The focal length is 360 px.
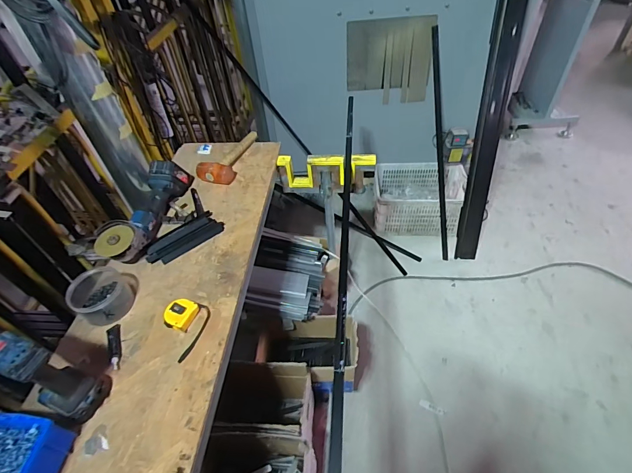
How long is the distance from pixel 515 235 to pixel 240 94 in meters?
2.109

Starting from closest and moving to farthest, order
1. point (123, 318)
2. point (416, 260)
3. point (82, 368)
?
1. point (82, 368)
2. point (123, 318)
3. point (416, 260)

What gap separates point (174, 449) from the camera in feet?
2.055

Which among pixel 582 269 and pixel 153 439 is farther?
pixel 582 269

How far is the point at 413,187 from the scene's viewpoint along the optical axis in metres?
2.244

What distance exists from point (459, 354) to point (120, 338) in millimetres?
1382

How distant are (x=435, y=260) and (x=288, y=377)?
119.2 centimetres

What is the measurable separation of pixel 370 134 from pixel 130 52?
4.141 feet

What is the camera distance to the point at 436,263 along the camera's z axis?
1991 mm

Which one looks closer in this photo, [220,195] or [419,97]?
[220,195]

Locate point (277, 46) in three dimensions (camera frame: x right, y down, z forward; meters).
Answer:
(-0.196, -0.962, 1.798)

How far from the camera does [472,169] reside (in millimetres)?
1798

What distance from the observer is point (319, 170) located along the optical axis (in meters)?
1.211

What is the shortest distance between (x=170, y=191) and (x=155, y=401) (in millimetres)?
577

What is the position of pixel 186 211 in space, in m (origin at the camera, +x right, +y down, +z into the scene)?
(-0.378, -0.074, 1.043)

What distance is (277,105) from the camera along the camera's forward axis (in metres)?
1.985

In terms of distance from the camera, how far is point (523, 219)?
7.161 ft

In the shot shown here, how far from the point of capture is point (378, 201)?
80.74 inches

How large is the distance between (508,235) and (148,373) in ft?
6.706

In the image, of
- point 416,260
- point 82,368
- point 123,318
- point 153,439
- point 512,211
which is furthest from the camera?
point 512,211

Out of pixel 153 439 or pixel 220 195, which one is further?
pixel 220 195

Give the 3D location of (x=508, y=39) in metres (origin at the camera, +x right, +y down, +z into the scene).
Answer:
(0.827, -0.849, 1.532)

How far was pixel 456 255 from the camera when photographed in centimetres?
201.2
